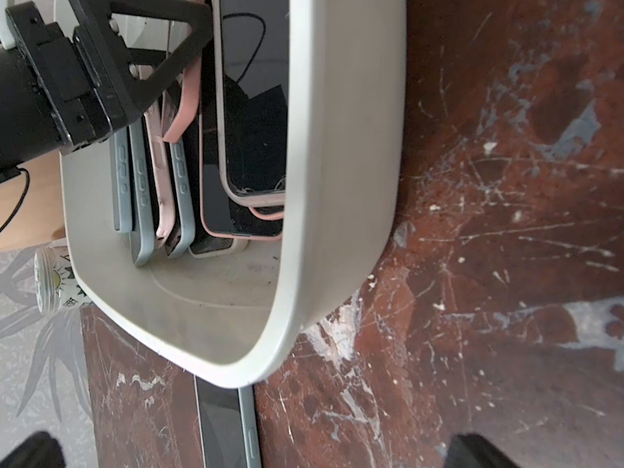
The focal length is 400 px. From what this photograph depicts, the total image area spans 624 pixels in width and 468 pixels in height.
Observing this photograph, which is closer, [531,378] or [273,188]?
[531,378]

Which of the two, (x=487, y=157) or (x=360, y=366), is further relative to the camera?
(x=360, y=366)

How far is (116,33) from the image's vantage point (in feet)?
0.626

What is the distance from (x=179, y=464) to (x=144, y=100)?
344 millimetres

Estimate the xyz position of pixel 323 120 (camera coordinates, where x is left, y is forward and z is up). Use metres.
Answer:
(-0.003, 0.115, 0.030)

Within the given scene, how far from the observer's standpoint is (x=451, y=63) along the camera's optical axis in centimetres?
16.5

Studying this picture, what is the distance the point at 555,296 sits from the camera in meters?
0.148

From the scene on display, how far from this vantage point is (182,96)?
0.243 meters

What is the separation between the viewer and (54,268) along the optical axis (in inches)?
18.94

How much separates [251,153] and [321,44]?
8.5 centimetres

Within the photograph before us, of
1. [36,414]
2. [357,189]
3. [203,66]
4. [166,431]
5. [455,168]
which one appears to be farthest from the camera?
[36,414]

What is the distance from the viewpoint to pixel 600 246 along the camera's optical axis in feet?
0.453

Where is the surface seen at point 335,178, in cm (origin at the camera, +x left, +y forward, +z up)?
(-0.6, 12.6, 1.6)

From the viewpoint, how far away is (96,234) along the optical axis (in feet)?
1.226

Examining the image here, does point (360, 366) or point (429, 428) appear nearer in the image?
point (429, 428)

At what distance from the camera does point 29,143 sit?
0.197 meters

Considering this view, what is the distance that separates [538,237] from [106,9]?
8.08 inches

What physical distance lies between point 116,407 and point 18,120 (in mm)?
478

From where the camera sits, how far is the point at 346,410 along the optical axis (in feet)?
0.718

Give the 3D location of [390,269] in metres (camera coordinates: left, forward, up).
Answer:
(-0.034, 0.194, -0.014)

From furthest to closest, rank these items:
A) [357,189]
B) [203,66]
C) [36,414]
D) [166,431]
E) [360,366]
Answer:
[36,414] → [166,431] → [203,66] → [360,366] → [357,189]

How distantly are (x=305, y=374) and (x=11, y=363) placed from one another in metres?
0.701

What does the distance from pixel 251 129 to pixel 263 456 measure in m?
0.209
